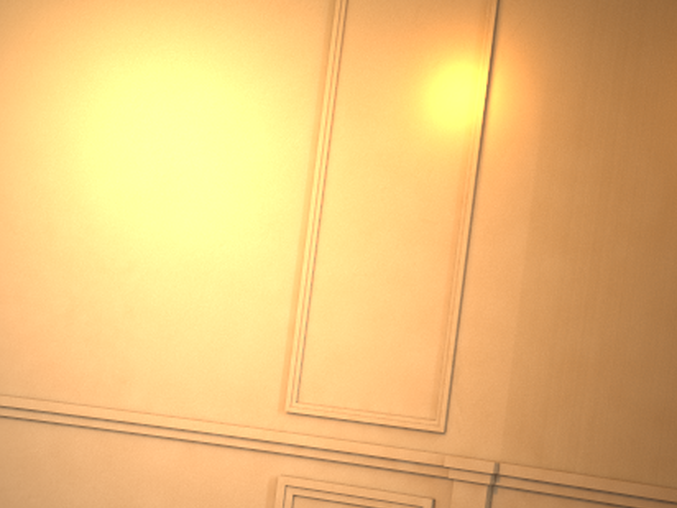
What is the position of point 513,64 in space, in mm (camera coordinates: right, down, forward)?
(685, -738, 5855)

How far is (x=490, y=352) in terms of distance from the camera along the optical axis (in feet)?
18.7

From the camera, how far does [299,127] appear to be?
244 inches

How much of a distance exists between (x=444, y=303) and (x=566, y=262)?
0.53 m

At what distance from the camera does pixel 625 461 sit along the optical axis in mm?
5300

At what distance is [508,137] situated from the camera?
5820 mm

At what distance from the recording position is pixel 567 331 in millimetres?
5543

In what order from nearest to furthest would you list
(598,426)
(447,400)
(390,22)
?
(598,426) < (447,400) < (390,22)

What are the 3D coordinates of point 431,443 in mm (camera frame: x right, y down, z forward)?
(369, 754, 5787)

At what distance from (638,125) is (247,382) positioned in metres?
1.90

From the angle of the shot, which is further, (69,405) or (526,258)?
(69,405)

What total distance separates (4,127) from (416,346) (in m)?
2.03

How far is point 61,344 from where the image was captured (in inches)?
245

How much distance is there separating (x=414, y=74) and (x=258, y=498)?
73.5 inches

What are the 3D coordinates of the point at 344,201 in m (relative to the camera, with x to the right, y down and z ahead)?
(0.02, -0.21, 6.09)

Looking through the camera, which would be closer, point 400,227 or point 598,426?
point 598,426

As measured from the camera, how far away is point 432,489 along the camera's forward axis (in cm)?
575

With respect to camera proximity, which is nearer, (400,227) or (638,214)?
(638,214)

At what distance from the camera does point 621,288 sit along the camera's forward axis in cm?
543

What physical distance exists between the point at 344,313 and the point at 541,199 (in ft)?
3.08

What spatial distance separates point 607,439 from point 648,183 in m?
0.95

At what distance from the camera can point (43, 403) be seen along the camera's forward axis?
6.16 m

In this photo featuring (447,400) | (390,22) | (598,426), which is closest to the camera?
(598,426)
